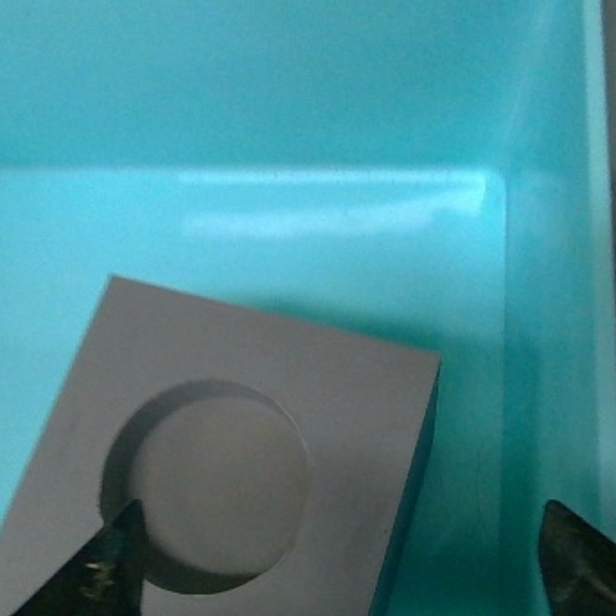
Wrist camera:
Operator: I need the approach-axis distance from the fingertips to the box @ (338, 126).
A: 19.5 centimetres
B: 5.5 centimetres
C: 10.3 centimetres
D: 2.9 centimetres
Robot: A
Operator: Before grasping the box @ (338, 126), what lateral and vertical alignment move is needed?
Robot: 1.6 centimetres right, then 1.2 centimetres up
